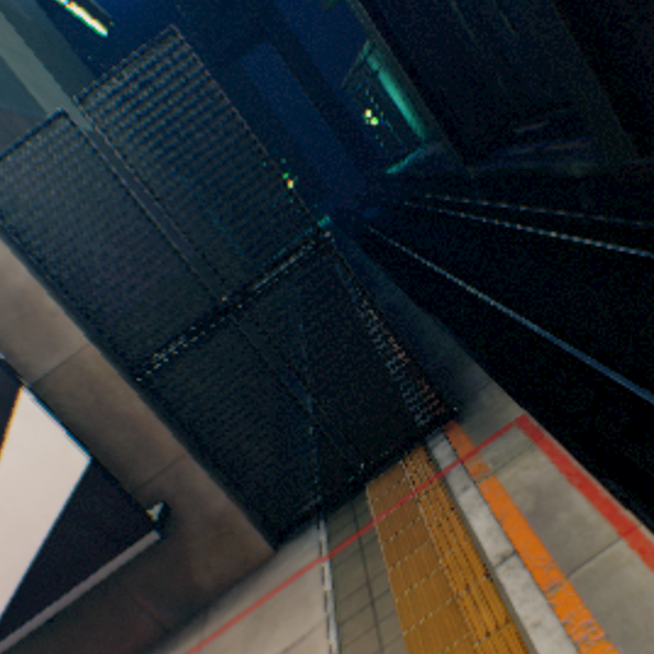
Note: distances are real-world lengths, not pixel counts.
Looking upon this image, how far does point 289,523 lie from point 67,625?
2.62m

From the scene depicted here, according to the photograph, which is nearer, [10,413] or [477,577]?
[477,577]

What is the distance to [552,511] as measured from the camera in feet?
19.3

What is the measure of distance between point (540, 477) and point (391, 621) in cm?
173

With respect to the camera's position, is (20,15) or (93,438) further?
(20,15)

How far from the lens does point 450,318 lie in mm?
17818

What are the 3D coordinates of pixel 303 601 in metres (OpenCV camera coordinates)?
(-0.18, 2.62, 7.26)

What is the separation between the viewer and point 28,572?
767 cm

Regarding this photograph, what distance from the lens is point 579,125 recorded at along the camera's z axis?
64.4 feet

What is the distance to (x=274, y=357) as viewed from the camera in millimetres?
17429

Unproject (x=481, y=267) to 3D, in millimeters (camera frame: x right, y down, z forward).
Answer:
(3944, -1404, 19132)

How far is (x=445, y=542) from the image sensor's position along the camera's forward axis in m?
6.50

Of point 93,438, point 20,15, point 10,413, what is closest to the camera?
point 10,413

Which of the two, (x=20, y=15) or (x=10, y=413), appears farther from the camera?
(x=20, y=15)

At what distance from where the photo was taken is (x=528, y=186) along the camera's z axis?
20.5 metres

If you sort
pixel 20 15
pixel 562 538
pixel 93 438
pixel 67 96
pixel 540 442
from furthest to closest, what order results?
pixel 20 15 > pixel 67 96 > pixel 93 438 > pixel 540 442 > pixel 562 538

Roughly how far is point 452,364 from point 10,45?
32.9 feet

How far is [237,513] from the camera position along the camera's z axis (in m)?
8.56

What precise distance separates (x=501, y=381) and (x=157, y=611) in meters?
5.44

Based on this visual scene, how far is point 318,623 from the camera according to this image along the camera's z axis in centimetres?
673

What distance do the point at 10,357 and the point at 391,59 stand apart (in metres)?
21.1

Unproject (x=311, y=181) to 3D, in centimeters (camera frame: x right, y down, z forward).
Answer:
(-80, -1176, 6676)

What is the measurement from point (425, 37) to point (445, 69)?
112cm
